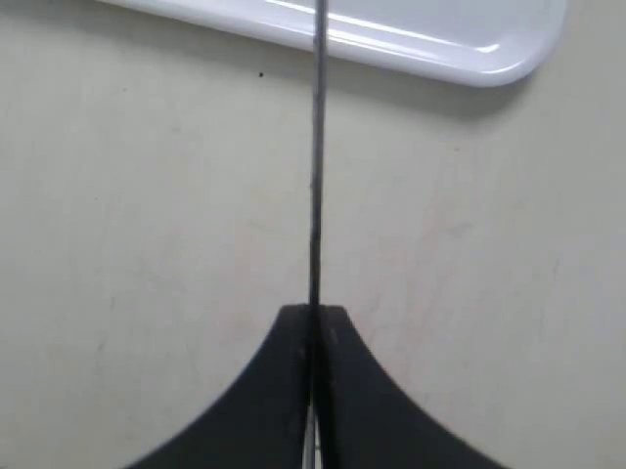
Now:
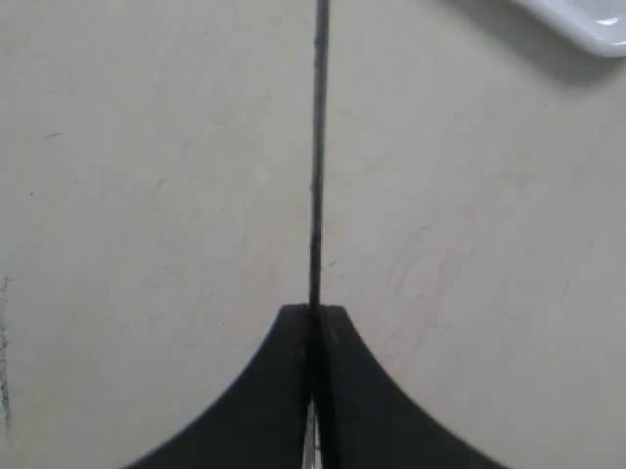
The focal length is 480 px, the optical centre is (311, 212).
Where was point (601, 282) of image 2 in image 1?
[577, 307]
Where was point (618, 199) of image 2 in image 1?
[569, 218]
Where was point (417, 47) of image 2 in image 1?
[303, 140]
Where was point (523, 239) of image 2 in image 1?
[477, 289]
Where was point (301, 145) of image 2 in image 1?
[221, 268]
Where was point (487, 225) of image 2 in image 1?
[433, 286]
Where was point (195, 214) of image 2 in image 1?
[141, 363]
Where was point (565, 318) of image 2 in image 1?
[549, 353]
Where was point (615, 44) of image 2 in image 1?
[508, 69]
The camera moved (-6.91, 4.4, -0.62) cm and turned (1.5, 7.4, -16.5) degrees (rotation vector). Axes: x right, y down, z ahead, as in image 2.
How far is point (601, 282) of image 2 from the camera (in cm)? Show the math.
Match in image 1: (577, 307)
Lens distortion: small
Without the rotation = (577, 307) rotated by (-1.5, -7.4, 16.5) degrees = (466, 374)
Shift in x = 466 - 601 = -135 px
Pixels from centre = 466 - 311 = 155 px
Depth = (focal length * move right - pixels from centre * move ahead) / shift = (480 * (-6.91) - 155 * (-0.62)) / (-135) = (-3316.8 - (-96.1)) / (-135) = -3220.7 / (-135) = 23.9 cm
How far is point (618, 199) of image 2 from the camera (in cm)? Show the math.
Match in image 1: (569, 218)
Lens distortion: small
Without the rotation = (569, 218) rotated by (-1.5, -7.4, 16.5) degrees = (482, 290)
Shift in x = 482 - 618 = -136 px
Pixels from centre = 482 - 311 = 171 px
Depth = (focal length * move right - pixels from centre * move ahead) / shift = (480 * (-6.91) - 171 * (-0.62)) / (-136) = (-3316.8 - (-106.02)) / (-136) = -3210.78 / (-136) = 23.6 cm
